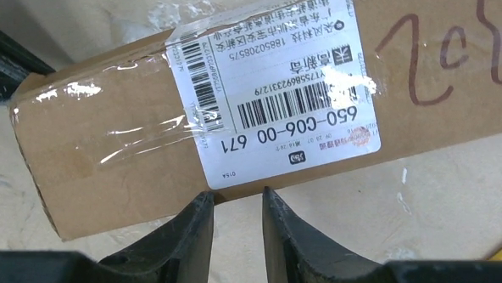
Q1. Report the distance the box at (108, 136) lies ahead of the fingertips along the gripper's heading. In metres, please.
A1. 0.017 m

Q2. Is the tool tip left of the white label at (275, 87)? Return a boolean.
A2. true

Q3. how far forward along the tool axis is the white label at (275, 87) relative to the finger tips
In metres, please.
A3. 0.022 m

